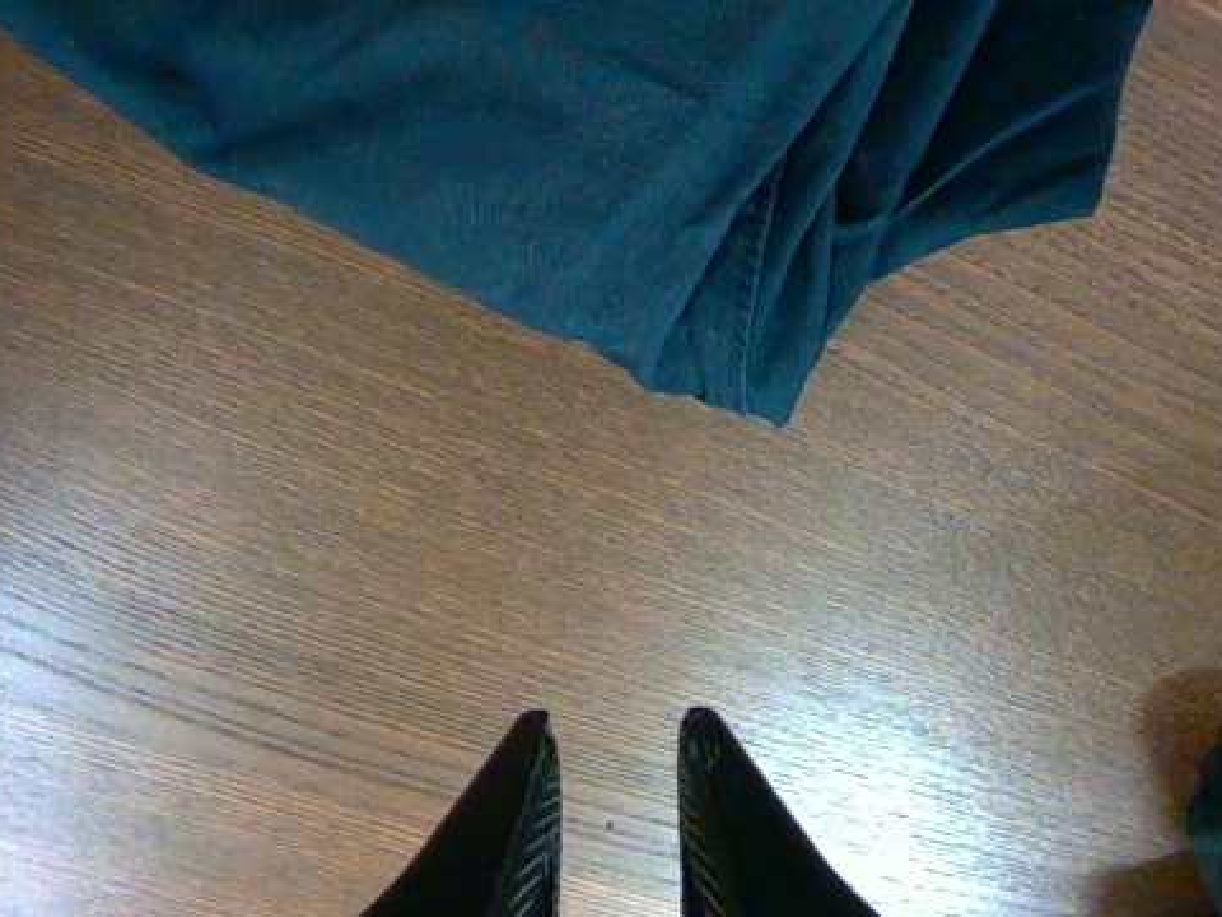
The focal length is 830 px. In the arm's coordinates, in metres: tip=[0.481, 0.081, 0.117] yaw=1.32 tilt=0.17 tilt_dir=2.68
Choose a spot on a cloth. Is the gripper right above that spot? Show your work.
Cloth: pixel (655, 166)
Going straight down, the gripper lands at: (607, 451)
Error right in the picture ≈ 0.008 m
Error up in the picture ≈ 0.067 m
Picture right, in the arm's axes = (cos(yaw), sin(yaw)) = (cos(1.32), sin(1.32)) = (0.248, 0.969)
Picture up, in the arm's axes = (-sin(yaw), cos(yaw)) = (-0.969, 0.248)
Move = error right × picture right + error up × picture up = 0.008 × (0.248, 0.969) + 0.067 × (-0.969, 0.248) = (-0.063, 0.024) m
New position = tip + move = (0.481, 0.081) + (-0.063, 0.024) = (0.418, 0.105) m
Distance to move = √((-0.063)² + 0.024²) = 0.067 m
Lined up (within 0.02 m)? 0.067 ≥ 0.02, so no
